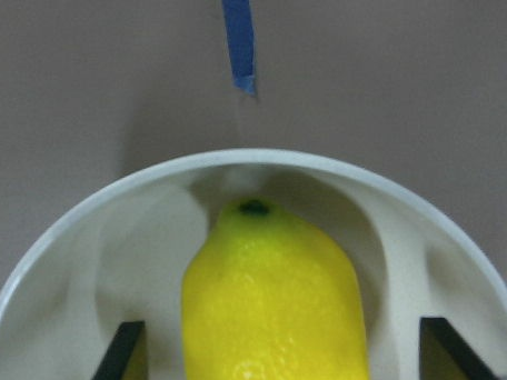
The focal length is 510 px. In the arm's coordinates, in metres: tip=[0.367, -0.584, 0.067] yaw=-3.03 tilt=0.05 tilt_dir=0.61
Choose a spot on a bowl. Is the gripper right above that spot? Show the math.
Bowl: pixel (108, 265)
Going straight down, the gripper lands at: (281, 340)
Offset right in the picture ≈ -0.063 m
Offset up in the picture ≈ 0.014 m
Picture right, in the arm's axes = (cos(yaw), sin(yaw)) = (cos(-3.03), sin(-3.03)) = (-0.994, -0.111)
Picture up, in the arm's axes = (-sin(yaw), cos(yaw)) = (0.111, -0.994)
Move = offset right × picture right + offset up × picture up = -0.063 × (-0.994, -0.111) + 0.014 × (0.111, -0.994) = (0.064, -0.007) m
Target = tip + move = (0.367, -0.584) + (0.064, -0.007) = (0.431, -0.591) m
Length of the move = √(0.064² + (-0.007)²) = 0.064 m
Lined up (within 0.02 m)? 0.064 ≥ 0.02, so no
